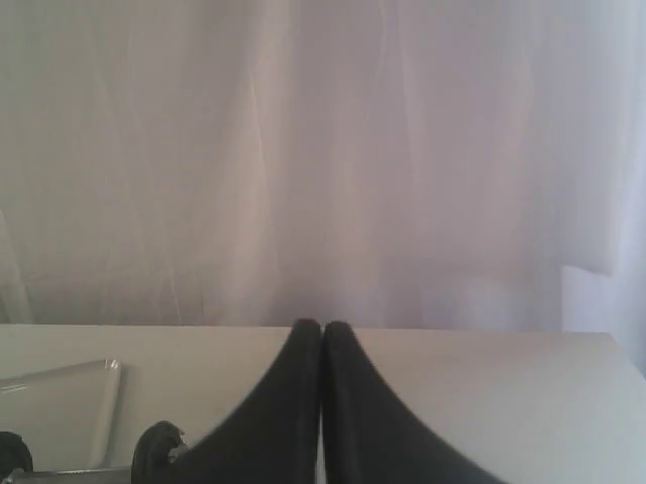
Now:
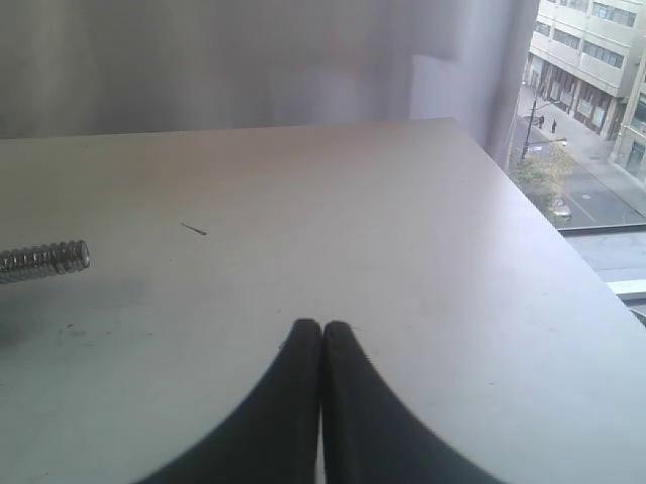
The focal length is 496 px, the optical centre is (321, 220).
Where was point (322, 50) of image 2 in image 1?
[469, 264]
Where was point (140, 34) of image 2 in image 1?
[316, 251]
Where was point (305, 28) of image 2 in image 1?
[454, 246]
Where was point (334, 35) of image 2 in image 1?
[481, 252]
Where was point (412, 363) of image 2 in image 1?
out of view
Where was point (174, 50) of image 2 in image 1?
[341, 263]
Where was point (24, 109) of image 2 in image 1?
[221, 304]
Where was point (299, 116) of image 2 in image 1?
[447, 318]
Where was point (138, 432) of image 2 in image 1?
out of view
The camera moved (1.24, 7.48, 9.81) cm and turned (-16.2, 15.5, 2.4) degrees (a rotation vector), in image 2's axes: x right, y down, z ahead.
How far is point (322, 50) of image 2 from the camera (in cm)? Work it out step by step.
Same point in image 1: (469, 264)
Lens distortion: small
Without the rotation = (469, 264) rotated by (16.2, -15.5, -2.4) degrees = (330, 119)
Shift in y = 119 - 50 = 69 px
Pixels from centre = 119 - 220 = -101 px
Depth = (focal length * move down - pixels from centre * move ahead) / shift = (496 * 7.48 - (-101) * 9.81) / 69 = (3710.08 - (-990.81)) / 69 = 4700.89 / 69 = 68.1 cm
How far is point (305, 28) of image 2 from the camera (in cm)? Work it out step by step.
Same point in image 1: (454, 246)
Lens distortion: small
Without the rotation = (454, 246) rotated by (16.2, -15.5, -2.4) degrees = (316, 102)
Shift in y = 102 - 28 = 74 px
Pixels from centre = 102 - 220 = -118 px
Depth = (focal length * move down - pixels from centre * move ahead) / shift = (496 * 7.48 - (-118) * 9.81) / 74 = (3710.08 - (-1157.58)) / 74 = 4867.66 / 74 = 65.8 cm
